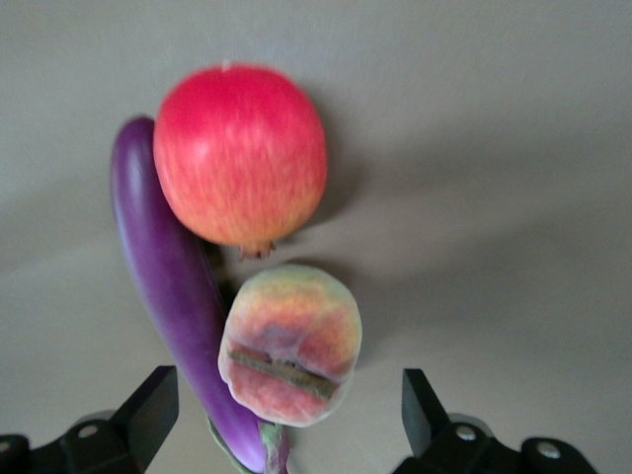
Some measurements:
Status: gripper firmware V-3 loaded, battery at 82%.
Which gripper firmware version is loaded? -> The loaded gripper firmware version is V-3.
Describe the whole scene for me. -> A red pomegranate, a long purple eggplant and a peach-like fruit sit close together on a plain grey surface. Two black gripper fingers reach in from the bottom corners, and soft shadows fall to the right of the items.
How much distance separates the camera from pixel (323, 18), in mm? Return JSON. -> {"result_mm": 185}
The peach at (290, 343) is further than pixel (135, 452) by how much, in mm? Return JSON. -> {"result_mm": 55}
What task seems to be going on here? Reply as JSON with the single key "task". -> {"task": "reaching toward a group of produce with an open gripper, possibly to pick something up"}
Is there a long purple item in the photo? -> Yes, there is a long purple item in the photo.
